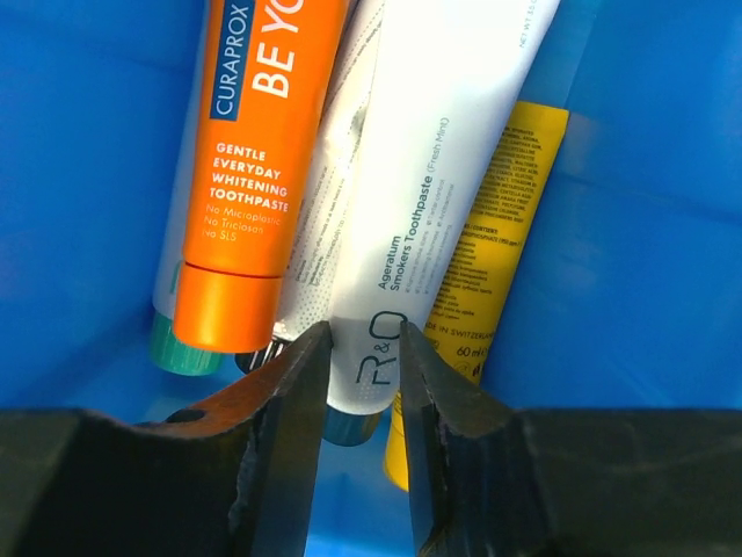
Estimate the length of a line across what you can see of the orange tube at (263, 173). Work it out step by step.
Physical size ~ 2.9 cm
Endpoints: (195, 165), (305, 178)
Size in pixels = sqrt((305 - 195)**2 + (178 - 165)**2) = 111 px
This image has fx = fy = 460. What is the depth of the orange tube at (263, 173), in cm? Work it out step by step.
Depth = focal length * physical size / size in pixels = 460 * 2.9 / 111 = 12.0 cm
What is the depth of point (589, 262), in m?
0.128
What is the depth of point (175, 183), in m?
0.142
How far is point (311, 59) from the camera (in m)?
0.122
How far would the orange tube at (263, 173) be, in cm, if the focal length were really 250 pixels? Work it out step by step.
Depth = focal length * physical size / size in pixels = 250 * 2.9 / 111 = 6.5 cm
